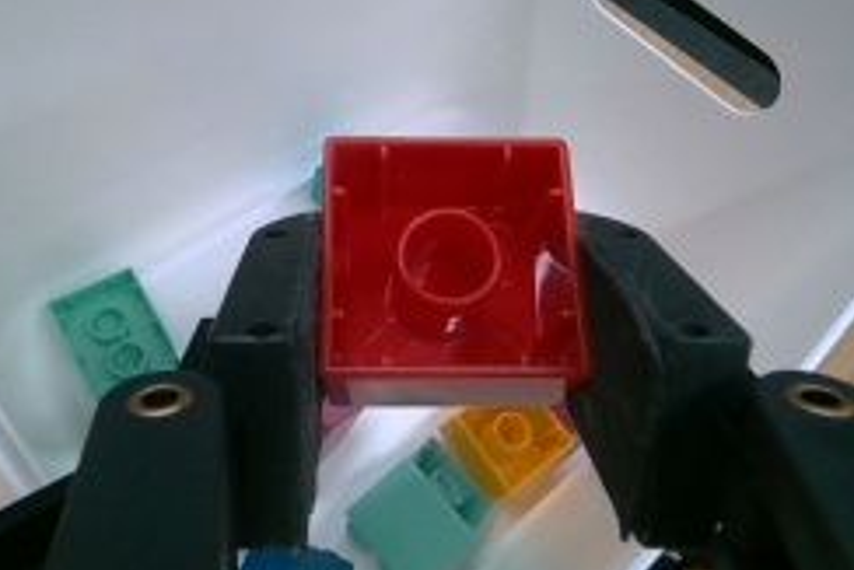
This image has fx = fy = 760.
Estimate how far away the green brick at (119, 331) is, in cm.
23.4
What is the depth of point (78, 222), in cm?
24.9
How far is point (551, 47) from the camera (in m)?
0.318
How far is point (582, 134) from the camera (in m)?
0.326
